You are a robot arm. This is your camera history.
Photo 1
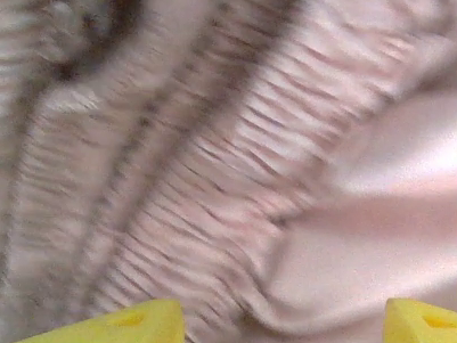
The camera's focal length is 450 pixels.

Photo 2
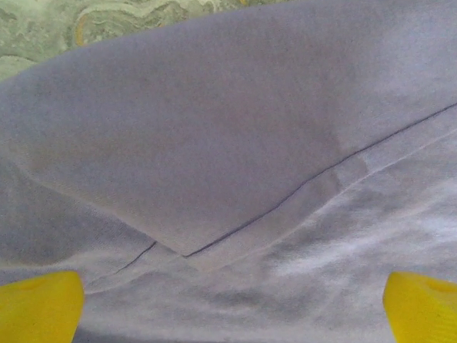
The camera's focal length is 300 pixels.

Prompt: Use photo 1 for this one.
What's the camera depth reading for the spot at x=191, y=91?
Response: Approximately 136 millimetres.

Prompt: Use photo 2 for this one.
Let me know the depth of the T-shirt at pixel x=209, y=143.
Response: Approximately 106 millimetres.

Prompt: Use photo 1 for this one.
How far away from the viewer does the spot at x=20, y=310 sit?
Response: Approximately 144 millimetres.

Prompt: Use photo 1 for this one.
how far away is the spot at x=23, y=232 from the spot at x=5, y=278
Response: Approximately 15 millimetres.

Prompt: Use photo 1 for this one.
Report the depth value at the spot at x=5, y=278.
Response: Approximately 141 millimetres.

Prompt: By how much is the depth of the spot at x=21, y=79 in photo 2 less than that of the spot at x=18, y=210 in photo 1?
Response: 42 millimetres.

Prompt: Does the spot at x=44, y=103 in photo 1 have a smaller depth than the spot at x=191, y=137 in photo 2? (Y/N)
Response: N.

